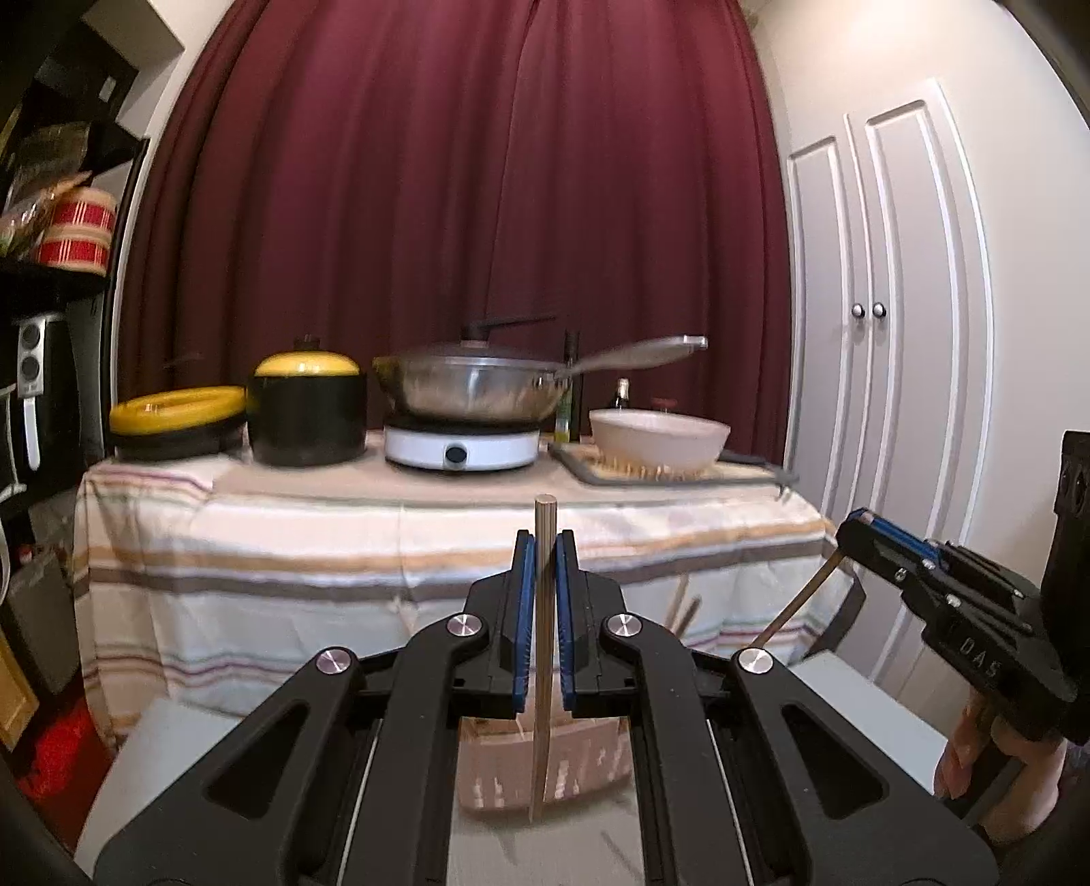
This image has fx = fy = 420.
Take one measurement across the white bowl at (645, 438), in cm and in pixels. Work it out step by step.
Real span ≈ 20.8 cm
Edges: (592, 432), (722, 448)
Apparent span = sqrt((722 - 592)^2 + (448 - 432)^2) = 131 px
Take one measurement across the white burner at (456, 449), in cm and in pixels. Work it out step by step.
Real span ≈ 23.6 cm
Edges: (384, 447), (537, 452)
Apparent span = sqrt((537 - 384)^2 + (452 - 447)^2) = 153 px
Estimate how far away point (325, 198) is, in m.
0.809
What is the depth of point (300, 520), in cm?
45.4
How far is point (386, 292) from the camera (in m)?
0.883
